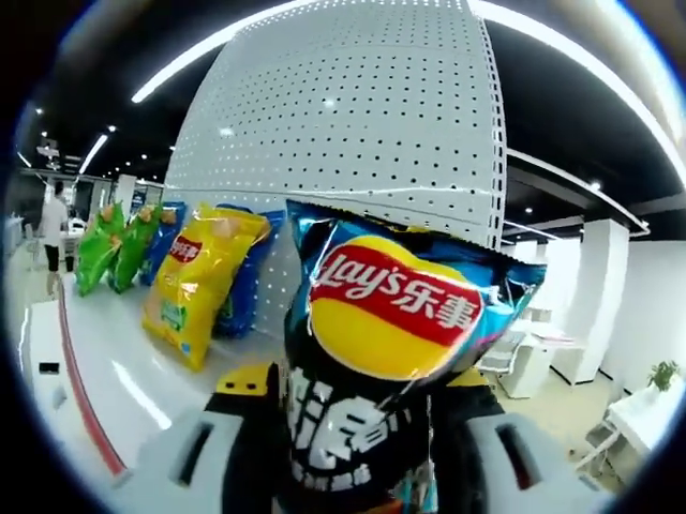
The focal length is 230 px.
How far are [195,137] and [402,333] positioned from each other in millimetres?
570

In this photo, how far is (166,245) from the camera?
34.6 cm

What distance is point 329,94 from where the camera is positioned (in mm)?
285

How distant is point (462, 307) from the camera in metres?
0.066

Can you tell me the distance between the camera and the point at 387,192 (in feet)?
0.873

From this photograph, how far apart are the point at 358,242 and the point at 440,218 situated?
0.202 meters

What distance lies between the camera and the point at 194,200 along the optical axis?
0.360 m

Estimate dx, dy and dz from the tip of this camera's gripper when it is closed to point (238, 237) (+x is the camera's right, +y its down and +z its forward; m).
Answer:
(-0.141, -0.078, 0.104)

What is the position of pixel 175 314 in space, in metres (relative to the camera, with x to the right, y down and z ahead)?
(-0.182, 0.058, 0.174)

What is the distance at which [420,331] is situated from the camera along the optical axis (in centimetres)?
6.1

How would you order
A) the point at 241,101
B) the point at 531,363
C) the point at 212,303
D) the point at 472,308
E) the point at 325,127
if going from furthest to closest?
the point at 531,363 → the point at 241,101 → the point at 325,127 → the point at 212,303 → the point at 472,308

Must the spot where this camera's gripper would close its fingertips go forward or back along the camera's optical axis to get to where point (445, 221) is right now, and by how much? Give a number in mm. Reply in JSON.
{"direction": "forward", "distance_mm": 120}

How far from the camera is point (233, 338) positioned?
10.20 inches

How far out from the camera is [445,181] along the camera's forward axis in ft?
0.810

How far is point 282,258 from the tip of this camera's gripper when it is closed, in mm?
214

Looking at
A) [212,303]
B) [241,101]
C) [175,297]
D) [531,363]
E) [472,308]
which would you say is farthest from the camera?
[531,363]

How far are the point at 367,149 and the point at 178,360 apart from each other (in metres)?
0.340

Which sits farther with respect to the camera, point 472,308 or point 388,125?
point 388,125

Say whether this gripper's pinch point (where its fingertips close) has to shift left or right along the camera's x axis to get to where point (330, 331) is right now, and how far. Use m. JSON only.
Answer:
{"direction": "left", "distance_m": 0.018}

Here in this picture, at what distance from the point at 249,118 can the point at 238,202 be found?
16.8 centimetres

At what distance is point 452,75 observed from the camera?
234mm

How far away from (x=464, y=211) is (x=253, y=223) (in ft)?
0.815

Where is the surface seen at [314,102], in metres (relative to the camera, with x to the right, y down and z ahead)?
(-0.061, -0.244, 0.291)

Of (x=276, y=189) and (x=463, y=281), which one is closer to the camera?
(x=463, y=281)

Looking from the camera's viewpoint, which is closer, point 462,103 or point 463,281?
point 463,281

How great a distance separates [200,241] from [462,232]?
29.7 centimetres

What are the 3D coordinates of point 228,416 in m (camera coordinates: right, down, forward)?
(-0.042, 0.053, 0.053)
